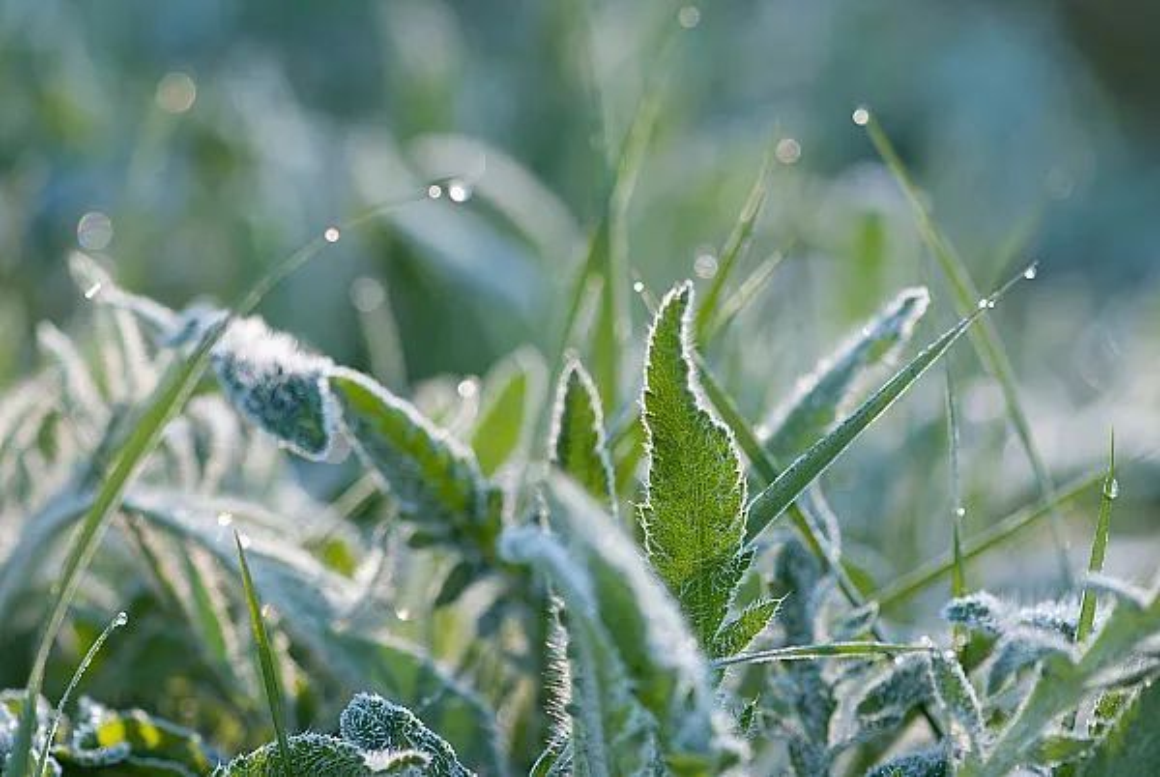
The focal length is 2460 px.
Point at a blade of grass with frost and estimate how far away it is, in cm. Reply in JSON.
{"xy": [130, 468], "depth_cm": 21.9}
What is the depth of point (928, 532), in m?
0.328
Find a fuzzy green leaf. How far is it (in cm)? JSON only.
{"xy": [691, 480], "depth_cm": 20.9}
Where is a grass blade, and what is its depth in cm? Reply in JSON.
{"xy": [981, 333], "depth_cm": 26.5}
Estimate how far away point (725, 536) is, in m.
0.210
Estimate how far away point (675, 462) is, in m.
0.209
